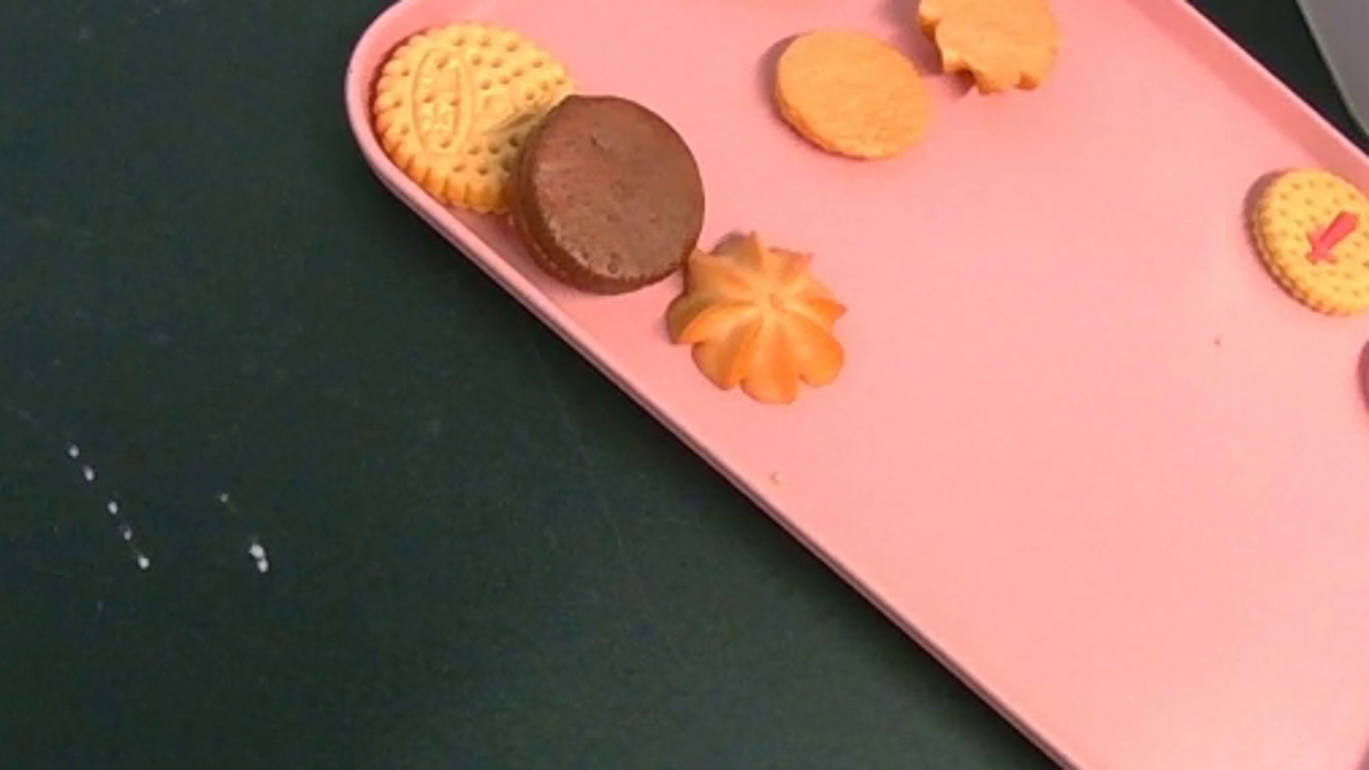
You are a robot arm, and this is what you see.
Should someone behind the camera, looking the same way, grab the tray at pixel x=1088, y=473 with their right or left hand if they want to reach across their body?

left

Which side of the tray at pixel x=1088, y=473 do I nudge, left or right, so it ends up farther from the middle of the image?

left

